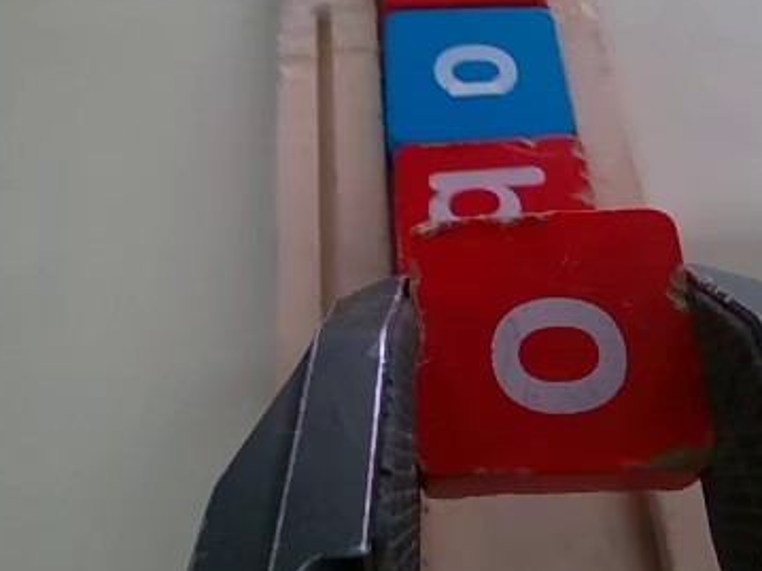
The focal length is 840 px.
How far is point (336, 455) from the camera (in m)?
0.066
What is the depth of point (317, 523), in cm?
6.1
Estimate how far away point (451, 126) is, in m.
0.142
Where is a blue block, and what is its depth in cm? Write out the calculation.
Location: (472, 75)
Endpoints: (384, 83), (561, 66)
Apparent size = sqrt((561 - 384)**2 + (83 - 66)**2) = 178 px
Actual size ~ 3.2 cm
Depth = focal length * actual size / apparent size = 840 * 3.2 / 178 = 15.1 cm
